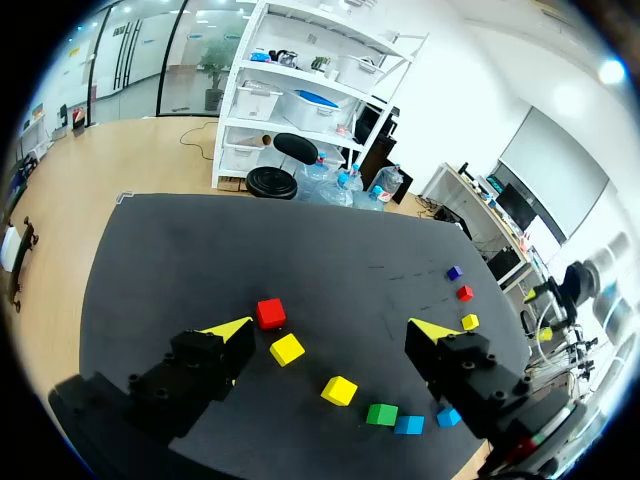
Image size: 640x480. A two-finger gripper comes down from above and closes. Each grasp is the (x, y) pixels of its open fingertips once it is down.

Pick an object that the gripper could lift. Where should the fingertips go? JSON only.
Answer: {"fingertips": [[267, 363], [300, 341]]}

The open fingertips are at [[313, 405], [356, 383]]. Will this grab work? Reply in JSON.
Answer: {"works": true}

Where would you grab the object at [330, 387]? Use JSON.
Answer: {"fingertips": [[322, 372], [345, 411]]}

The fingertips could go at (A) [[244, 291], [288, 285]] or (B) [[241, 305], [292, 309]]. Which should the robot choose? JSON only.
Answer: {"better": "B", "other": "misses"}

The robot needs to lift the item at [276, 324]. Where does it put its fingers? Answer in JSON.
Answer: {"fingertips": [[250, 320], [286, 313]]}

